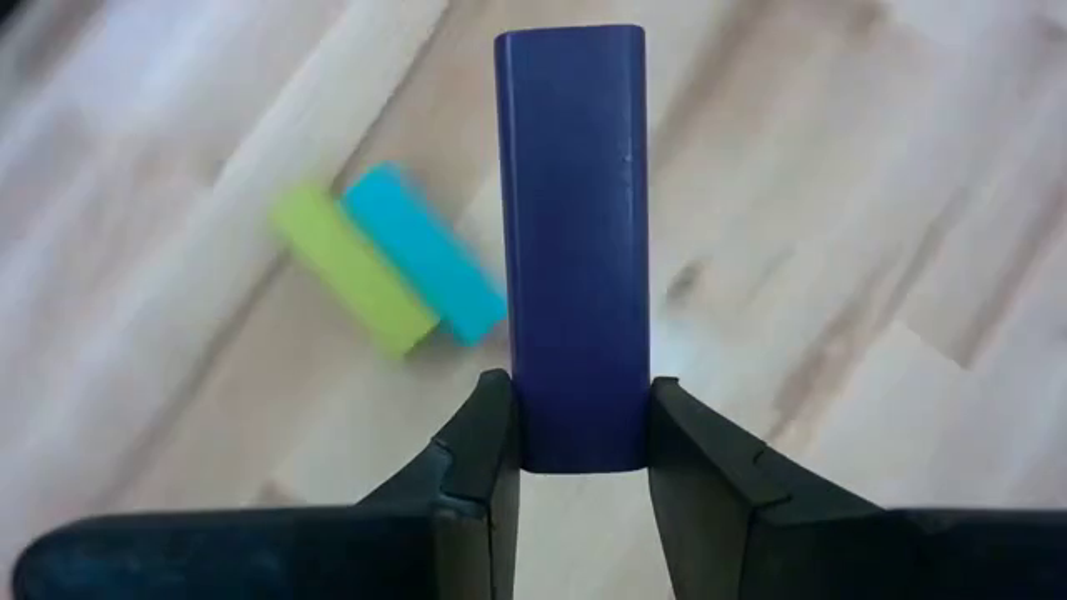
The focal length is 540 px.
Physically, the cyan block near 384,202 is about 75 millimetres in length.
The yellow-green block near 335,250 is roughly 22 millimetres across.
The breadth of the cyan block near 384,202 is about 24 millimetres.
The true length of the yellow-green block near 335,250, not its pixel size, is 74 millimetres.
